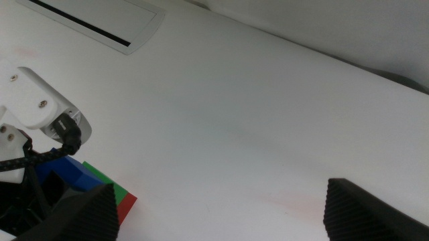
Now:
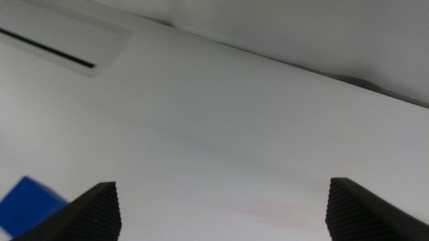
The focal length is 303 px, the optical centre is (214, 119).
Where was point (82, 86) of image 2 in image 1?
[117, 63]
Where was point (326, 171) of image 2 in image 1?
[357, 168]
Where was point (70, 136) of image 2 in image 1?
[102, 112]
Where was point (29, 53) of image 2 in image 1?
[67, 27]
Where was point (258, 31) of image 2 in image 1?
[298, 19]
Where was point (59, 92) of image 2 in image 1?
[94, 68]
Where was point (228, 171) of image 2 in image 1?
[256, 159]
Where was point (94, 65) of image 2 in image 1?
[128, 44]
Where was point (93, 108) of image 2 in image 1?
[126, 86]
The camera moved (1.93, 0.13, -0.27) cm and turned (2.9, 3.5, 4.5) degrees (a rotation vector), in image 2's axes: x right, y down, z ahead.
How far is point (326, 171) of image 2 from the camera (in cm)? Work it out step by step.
Same point in image 1: (357, 168)
Lens distortion: small
With the camera's turn undone = (357, 168) rotated by (-2.9, -3.5, -4.5) degrees = (340, 172)
Parallax in x = 340 - 326 = 14 px
Pixels from centre = 340 - 214 = 126 px
Depth = (focal length * move right - pixels from centre * move ahead) / parallax = (303 * 1.93 - 126 * (-0.27)) / 14 = (584.79 - (-34.02)) / 14 = 618.81 / 14 = 44.2 cm
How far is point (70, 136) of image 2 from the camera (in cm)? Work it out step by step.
Same point in image 1: (102, 112)
Lens distortion: small
With the camera's turn undone = (102, 112) rotated by (-2.9, -3.5, -4.5) degrees = (81, 137)
Parallax in x = 81 - 70 = 11 px
Pixels from centre = 81 - 214 = -133 px
Depth = (focal length * move right - pixels from centre * move ahead) / parallax = (303 * 1.93 - (-133) * (-0.27)) / 11 = (584.79 - 35.91) / 11 = 548.88 / 11 = 49.9 cm
